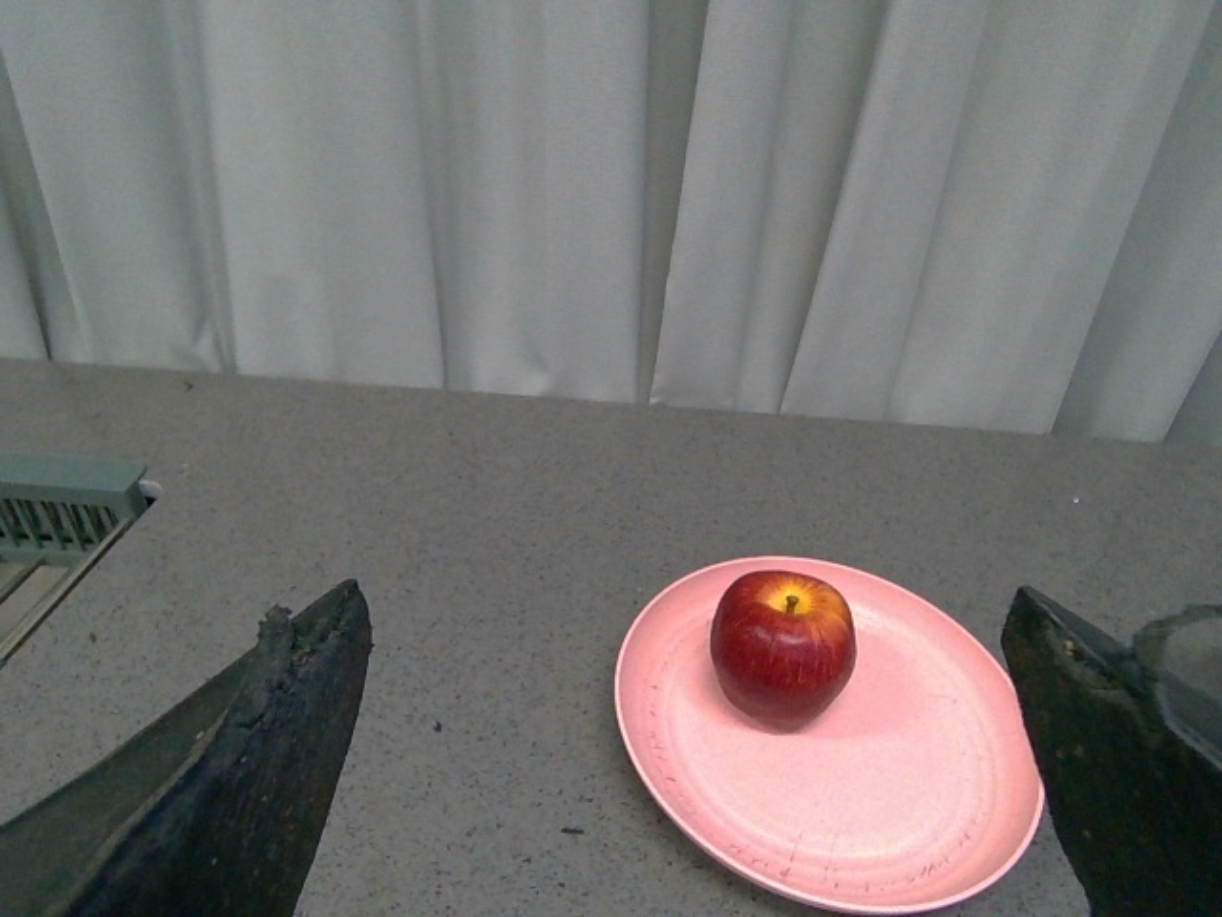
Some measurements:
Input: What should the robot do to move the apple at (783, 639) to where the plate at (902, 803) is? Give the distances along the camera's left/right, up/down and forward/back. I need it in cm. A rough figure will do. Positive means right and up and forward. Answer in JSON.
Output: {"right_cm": 6, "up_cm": -8, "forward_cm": 0}
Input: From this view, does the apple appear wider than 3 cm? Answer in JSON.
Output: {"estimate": true}
